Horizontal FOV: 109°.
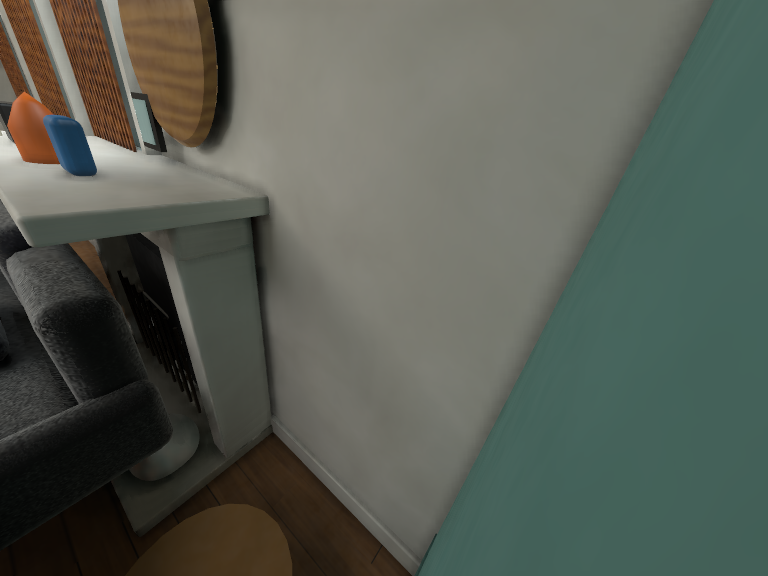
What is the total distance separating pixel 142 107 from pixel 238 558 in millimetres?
1557

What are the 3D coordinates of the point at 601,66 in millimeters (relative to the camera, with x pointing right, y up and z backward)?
(270, 275, -344)

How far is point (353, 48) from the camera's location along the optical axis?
528 mm

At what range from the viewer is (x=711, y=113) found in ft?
0.319

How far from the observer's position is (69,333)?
0.753 m

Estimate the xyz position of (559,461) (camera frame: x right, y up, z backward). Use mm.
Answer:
(51, -51, -81)

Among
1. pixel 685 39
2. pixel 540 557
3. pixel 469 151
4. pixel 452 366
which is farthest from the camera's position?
pixel 452 366

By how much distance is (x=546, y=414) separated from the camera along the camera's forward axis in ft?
0.424

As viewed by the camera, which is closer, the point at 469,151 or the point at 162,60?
the point at 469,151

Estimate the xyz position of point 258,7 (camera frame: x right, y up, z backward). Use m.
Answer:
(-0.286, 0.640, -0.630)

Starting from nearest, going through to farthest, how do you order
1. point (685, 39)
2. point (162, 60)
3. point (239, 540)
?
1. point (685, 39)
2. point (162, 60)
3. point (239, 540)

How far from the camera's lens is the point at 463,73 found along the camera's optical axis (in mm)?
434

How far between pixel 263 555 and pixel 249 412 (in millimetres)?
536

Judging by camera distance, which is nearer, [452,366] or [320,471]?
[452,366]

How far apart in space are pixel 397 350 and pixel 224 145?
2.789ft

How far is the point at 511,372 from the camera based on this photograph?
0.552 metres

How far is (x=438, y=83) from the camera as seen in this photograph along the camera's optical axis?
0.460 m

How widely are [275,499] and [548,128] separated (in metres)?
1.583

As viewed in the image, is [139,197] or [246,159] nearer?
[139,197]

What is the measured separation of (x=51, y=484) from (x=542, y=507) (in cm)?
130.9

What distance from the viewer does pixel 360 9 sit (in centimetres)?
49.6

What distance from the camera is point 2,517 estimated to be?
72.3 cm

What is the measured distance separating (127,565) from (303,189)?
145.4cm
